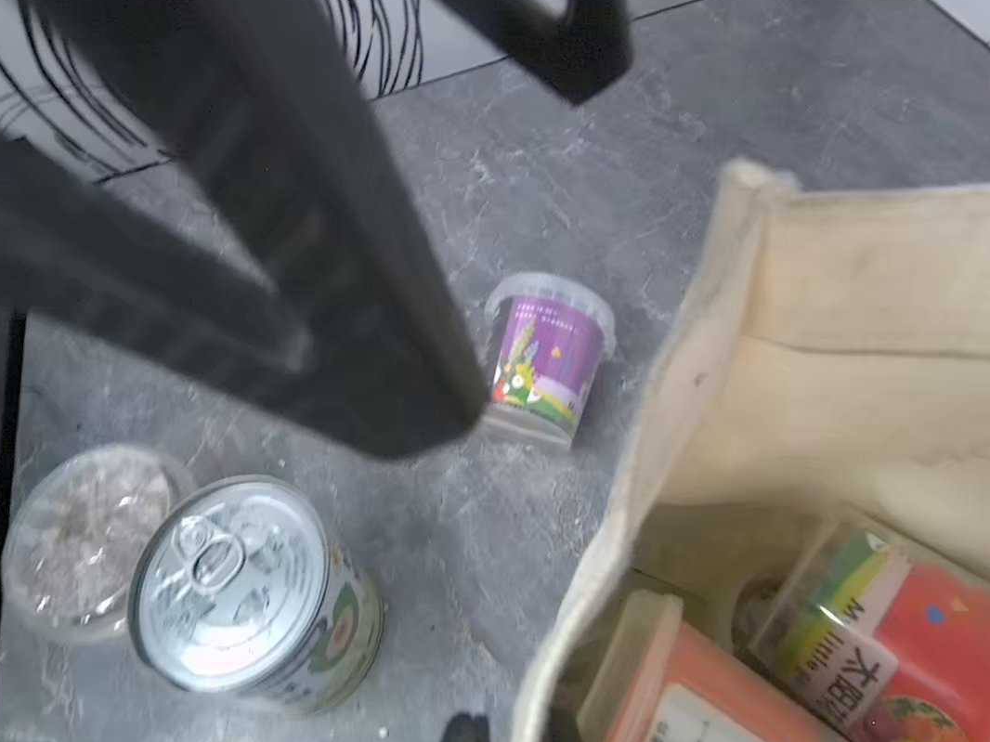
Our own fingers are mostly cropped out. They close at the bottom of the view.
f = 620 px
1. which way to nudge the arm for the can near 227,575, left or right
left
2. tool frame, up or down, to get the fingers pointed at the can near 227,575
down
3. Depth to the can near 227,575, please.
around 0.232 m
